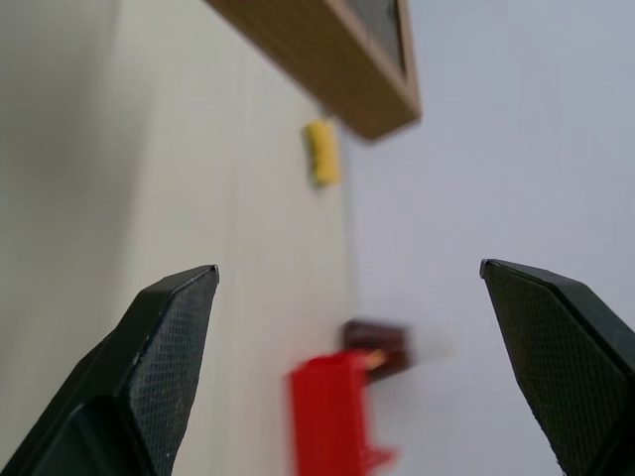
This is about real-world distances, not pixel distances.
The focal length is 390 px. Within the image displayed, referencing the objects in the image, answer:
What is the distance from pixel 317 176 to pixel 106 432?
0.51 meters

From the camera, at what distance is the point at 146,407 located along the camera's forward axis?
62 millimetres

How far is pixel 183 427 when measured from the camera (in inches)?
3.04

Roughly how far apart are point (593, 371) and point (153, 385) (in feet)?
0.23

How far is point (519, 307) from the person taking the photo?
85 millimetres

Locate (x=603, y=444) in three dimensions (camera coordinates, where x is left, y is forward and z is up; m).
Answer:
(-0.046, 0.061, -0.033)

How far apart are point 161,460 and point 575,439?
2.80 inches

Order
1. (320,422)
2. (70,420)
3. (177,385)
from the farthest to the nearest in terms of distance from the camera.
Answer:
(320,422)
(177,385)
(70,420)

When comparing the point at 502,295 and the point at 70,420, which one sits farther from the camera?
the point at 502,295

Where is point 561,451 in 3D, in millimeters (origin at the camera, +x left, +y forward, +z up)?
(-45, 71, -39)

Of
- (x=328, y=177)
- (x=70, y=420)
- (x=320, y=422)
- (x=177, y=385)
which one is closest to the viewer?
(x=70, y=420)

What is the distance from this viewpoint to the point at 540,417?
77 mm

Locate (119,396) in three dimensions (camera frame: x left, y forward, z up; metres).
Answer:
(0.028, 0.056, -0.023)

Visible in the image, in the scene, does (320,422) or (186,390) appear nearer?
(186,390)

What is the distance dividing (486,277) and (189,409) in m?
0.08

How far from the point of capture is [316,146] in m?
0.56

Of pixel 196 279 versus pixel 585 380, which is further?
pixel 196 279

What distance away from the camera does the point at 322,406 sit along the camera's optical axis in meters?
0.37

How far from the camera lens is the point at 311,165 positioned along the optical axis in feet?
1.92

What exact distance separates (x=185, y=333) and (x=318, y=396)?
328 millimetres

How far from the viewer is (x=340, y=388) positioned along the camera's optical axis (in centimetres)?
37.0

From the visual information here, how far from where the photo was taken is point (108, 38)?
247mm
